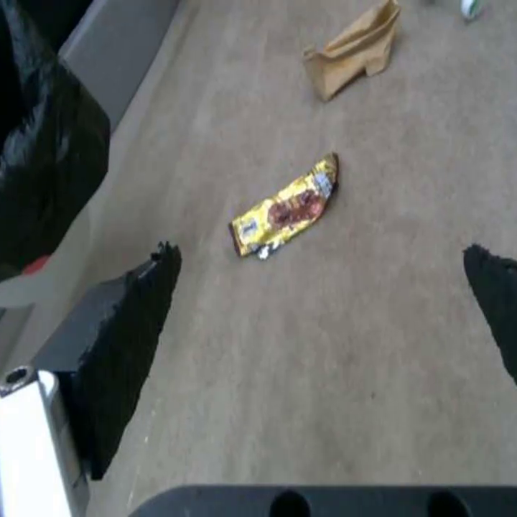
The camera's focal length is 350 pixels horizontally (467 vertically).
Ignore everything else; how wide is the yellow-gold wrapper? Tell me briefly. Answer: The yellow-gold wrapper is roughly 7.2 cm across.
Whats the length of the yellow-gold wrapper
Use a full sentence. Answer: In real life, the yellow-gold wrapper is about 18.9 cm long.
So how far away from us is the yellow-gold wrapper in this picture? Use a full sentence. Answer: In camera coordinates, the yellow-gold wrapper has a depth of 58.3 cm.
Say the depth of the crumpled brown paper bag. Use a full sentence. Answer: The camera is separated from the crumpled brown paper bag by 65.0 cm.
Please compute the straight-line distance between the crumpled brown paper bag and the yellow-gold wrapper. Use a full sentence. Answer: The direct distance between the crumpled brown paper bag and the yellow-gold wrapper works out to 27.2 cm.
